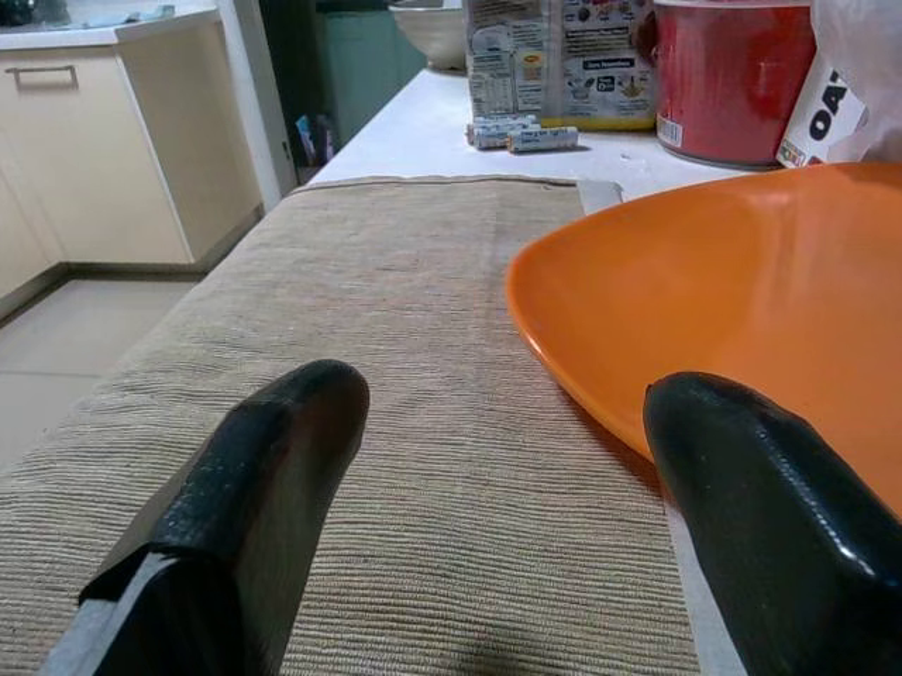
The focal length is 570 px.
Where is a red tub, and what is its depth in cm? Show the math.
Location: (726, 79)
Edges: (657, 83), (802, 83)
Size in the image = 802 - 657 = 145 px
Actual size ≈ 8.3 cm
Distance = focal length * actual size / size in the image = 570 * 8.3 / 145 = 32.6 cm
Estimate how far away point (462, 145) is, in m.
0.39
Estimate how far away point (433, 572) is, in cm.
12.1
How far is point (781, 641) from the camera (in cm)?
6.7
